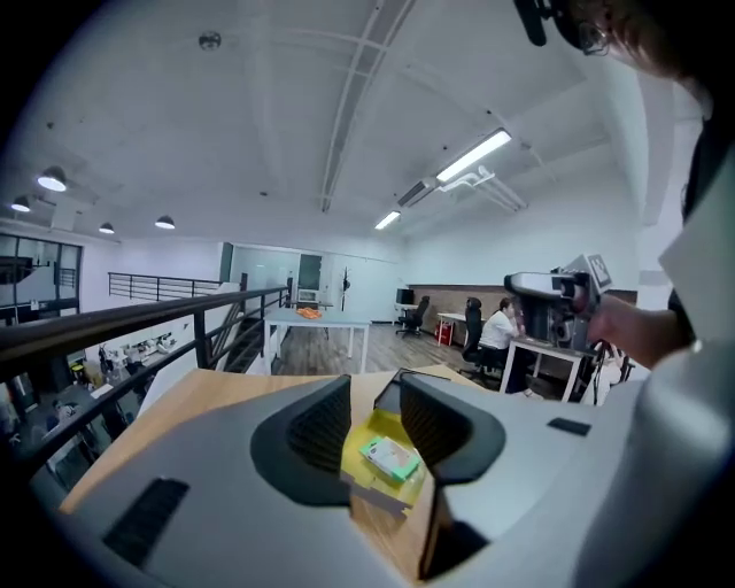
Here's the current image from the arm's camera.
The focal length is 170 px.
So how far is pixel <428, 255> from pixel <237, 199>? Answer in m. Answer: 5.93
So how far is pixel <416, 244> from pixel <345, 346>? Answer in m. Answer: 3.94
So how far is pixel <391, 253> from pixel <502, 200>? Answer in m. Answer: 3.86
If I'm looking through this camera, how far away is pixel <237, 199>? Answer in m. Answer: 3.98
